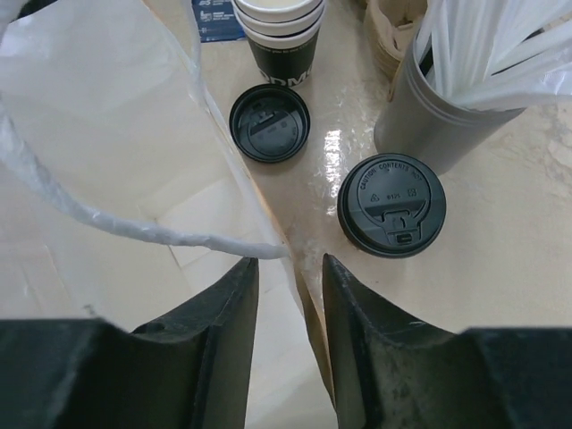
Side to side, the width of the black lid at (391, 206) is about 8.6 cm.
